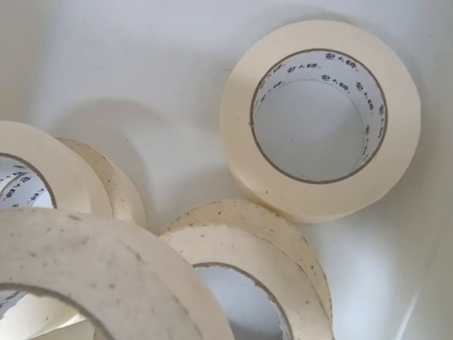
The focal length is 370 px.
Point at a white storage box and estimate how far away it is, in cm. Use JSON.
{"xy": [71, 39], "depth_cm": 29.1}
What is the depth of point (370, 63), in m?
0.223
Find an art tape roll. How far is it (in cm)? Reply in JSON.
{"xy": [315, 160], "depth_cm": 25.5}
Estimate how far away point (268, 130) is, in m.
0.262
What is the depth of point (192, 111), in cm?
27.1
